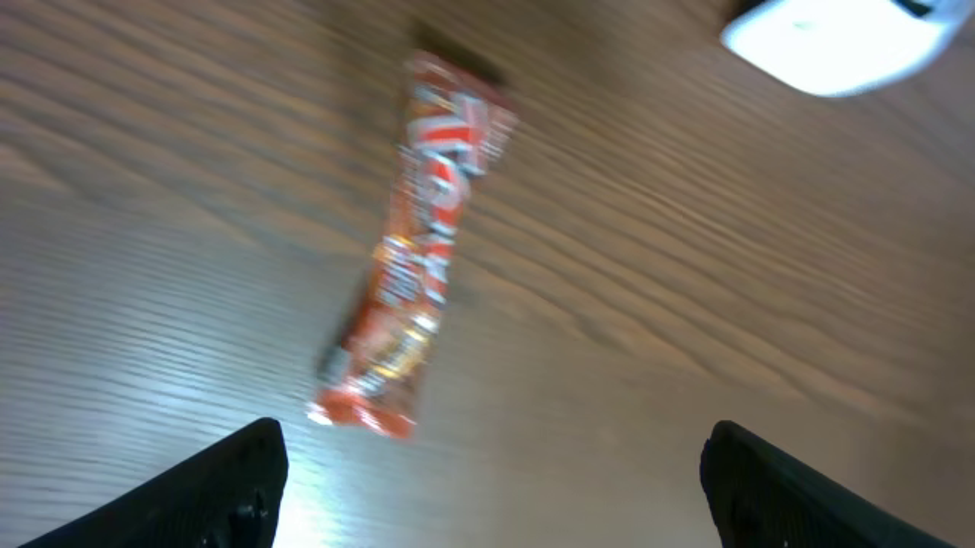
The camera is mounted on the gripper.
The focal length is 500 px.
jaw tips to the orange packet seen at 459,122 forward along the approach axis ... 5.6 inches
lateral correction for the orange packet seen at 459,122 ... left
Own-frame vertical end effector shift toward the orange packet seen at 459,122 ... up
